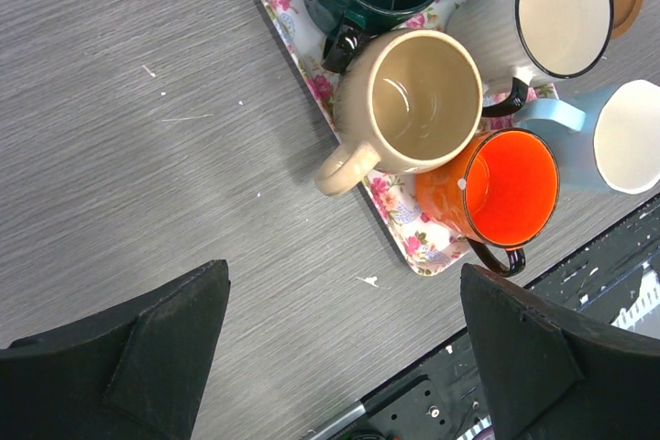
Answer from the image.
Q1. Must the jaws be moved left so they line up with the white dark-rimmed mug at (534, 41)? (yes/no)
A1. No.

Q2. fingers to the light blue mug at (608, 128) how far
(Unit: centimeters)
A2. 24 cm.

Q3. is the beige mug at (408, 105) left of the jaws
(yes/no)
A3. No.

Q4. How far does the TCP still need to travel forward to reach the level of the beige mug at (408, 105), in centimeters?
A4. 20 cm.

Q5. Lateral offset direction of the orange mug at (489, 194) relative to the TCP: left or right?
A5. Right.

Q6. In the direction the gripper is pointing, how far off is the orange mug at (489, 194), in centimeters?
A6. 17 cm.

Q7. Which way should the end effector shift to line up with the tray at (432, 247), left or right?
A7. Right.

